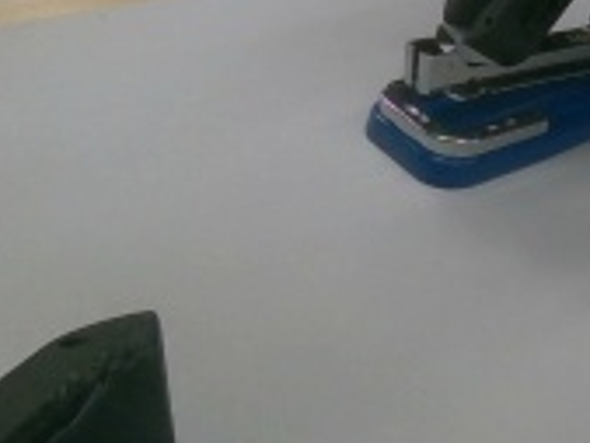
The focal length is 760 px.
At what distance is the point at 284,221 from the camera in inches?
9.81

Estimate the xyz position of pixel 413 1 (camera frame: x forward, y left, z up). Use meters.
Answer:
(0.405, -0.064, 0.116)

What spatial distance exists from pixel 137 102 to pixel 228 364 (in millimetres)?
151

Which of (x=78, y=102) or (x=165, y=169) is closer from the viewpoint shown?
(x=165, y=169)

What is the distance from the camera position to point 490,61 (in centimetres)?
26.6

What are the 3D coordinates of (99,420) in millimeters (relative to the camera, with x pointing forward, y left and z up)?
(78, 19, -20)

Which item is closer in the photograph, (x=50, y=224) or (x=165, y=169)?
(x=50, y=224)

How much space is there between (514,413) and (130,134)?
182 mm

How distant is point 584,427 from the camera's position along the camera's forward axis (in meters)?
0.174

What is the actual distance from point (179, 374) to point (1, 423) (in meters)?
0.129

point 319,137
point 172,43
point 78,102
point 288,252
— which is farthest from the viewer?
point 172,43

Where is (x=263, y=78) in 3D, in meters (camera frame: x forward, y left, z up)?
(0.334, 0.011, 0.060)

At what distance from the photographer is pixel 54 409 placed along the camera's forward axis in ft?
0.239

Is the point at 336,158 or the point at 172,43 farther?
the point at 172,43

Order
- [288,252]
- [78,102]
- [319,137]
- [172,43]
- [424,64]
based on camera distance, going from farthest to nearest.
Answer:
[172,43] > [78,102] > [319,137] > [424,64] > [288,252]

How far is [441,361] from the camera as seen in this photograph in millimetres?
195

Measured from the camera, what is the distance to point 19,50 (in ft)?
1.176

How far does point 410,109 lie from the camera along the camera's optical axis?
271 mm

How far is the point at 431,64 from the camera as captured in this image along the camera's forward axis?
0.258m

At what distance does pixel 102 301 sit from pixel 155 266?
1.9 centimetres

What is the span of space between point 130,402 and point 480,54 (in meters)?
0.213

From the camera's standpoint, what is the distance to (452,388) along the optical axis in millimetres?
187

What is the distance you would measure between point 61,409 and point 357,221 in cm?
18.0
